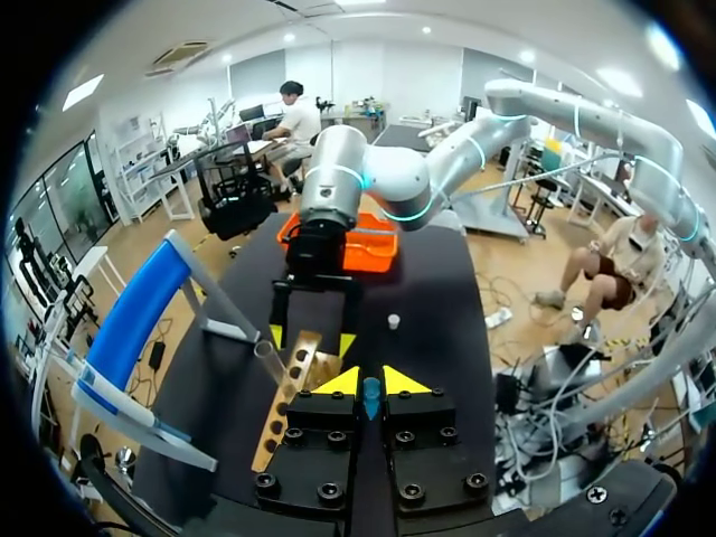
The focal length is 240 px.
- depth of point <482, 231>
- ~214.1 cm
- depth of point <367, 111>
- ~312.1 cm
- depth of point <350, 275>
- ~58.9 cm
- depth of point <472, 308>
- ~52.4 cm
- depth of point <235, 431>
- ~31.1 cm
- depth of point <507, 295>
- ~156.1 cm
